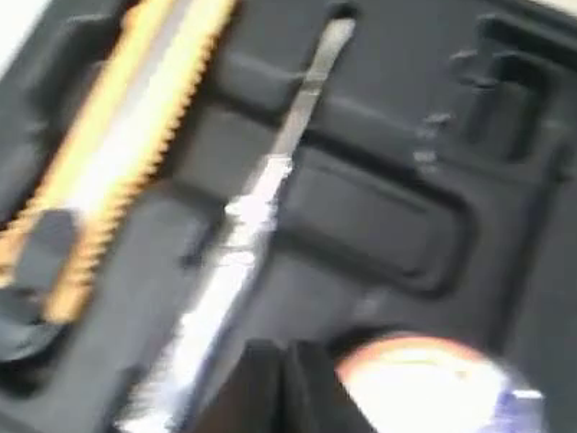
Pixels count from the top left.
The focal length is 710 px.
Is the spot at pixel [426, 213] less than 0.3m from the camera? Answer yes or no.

yes

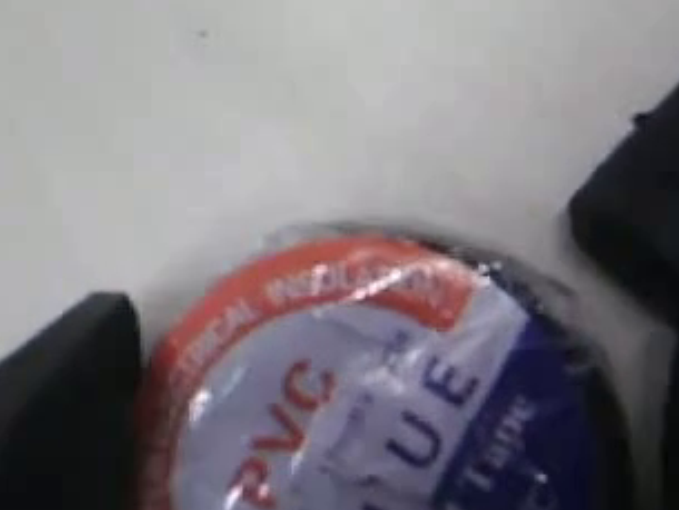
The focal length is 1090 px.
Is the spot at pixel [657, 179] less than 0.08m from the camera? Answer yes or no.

no

